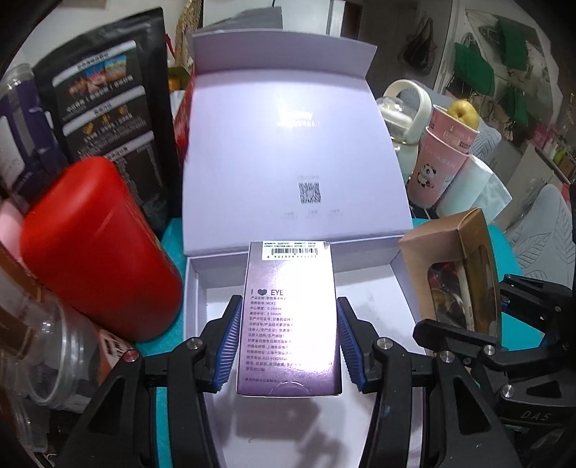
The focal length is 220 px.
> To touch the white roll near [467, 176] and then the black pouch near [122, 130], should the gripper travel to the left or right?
Left
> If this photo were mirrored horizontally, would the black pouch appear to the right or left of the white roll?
Right
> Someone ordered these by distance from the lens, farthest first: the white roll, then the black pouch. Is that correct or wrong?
Correct
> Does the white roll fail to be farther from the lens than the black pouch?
No
